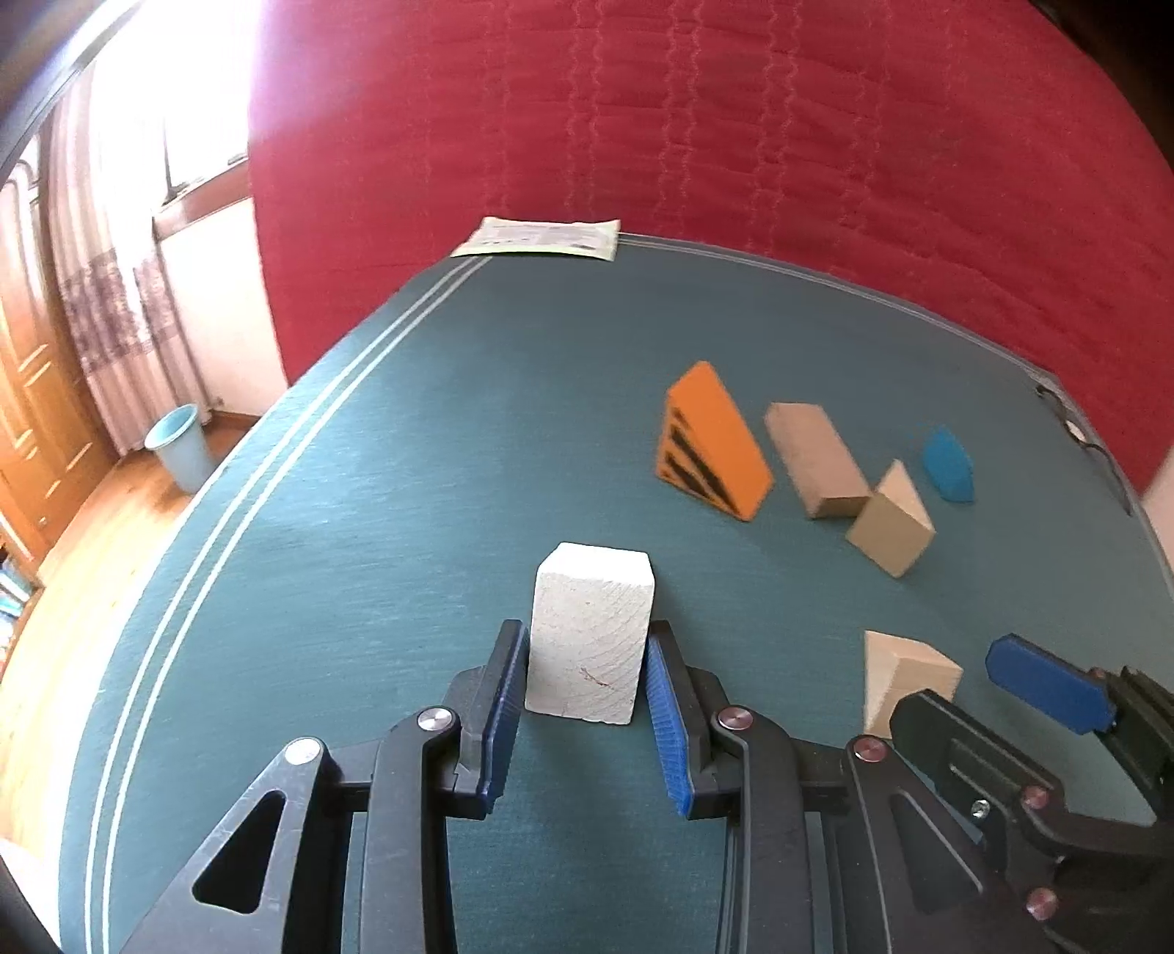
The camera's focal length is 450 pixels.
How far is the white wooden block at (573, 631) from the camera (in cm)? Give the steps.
Actual size ≈ 3.0 cm
Opposite edges: (530, 626), (645, 641)
Size in pixels = √((645 − 530)² + (641 − 626)²) = 116 px
Depth = focal length × actual size / size in pixels = 450 × 3.0 / 116 = 11.6 cm
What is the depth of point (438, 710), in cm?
8.2
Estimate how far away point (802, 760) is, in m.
0.070
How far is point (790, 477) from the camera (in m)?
0.181
